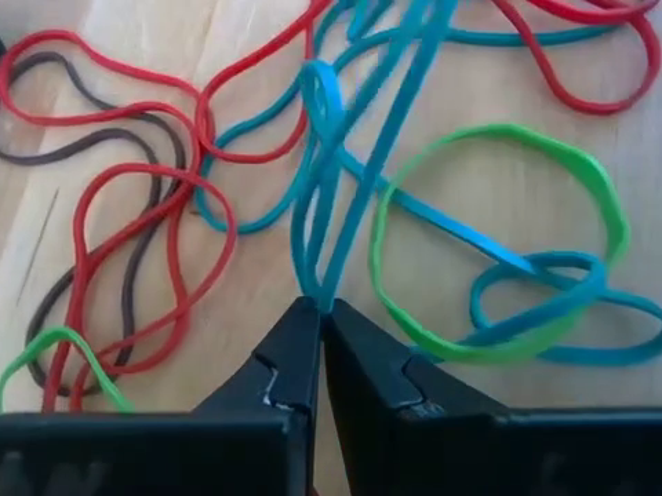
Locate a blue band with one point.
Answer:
(317, 269)

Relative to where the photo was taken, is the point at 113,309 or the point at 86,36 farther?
the point at 86,36

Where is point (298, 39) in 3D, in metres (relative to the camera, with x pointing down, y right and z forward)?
(-0.063, -0.010, 0.134)

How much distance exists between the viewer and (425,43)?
0.13 metres

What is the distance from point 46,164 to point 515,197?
0.14m

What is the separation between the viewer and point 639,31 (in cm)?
12.3

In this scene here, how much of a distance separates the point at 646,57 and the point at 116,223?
14.8cm

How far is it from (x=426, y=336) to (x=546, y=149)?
0.188 ft

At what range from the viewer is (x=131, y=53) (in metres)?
0.14

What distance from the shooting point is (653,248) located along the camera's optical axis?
0.11 metres

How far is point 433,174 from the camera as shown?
0.12 m

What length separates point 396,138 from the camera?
0.402ft

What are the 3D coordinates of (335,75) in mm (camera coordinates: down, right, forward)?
(-49, 1, 128)

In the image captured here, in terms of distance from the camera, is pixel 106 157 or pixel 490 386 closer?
pixel 490 386

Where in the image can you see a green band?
[497,241]

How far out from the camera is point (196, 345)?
0.371 feet

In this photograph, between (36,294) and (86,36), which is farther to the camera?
(86,36)

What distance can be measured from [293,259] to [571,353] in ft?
0.22

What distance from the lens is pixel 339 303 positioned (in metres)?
0.10
